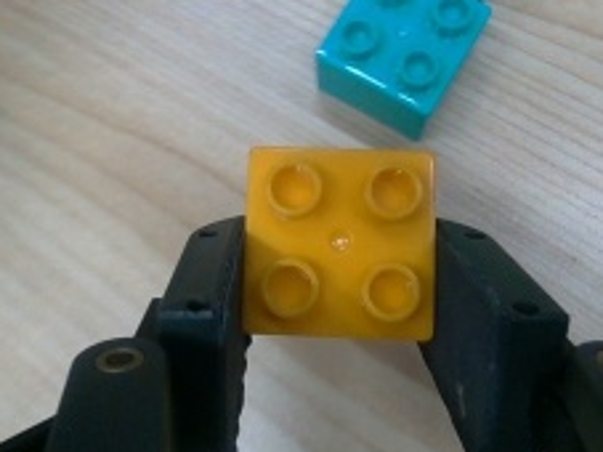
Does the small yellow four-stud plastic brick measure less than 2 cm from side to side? no
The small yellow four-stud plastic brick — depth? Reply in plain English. 10.0 cm or so.
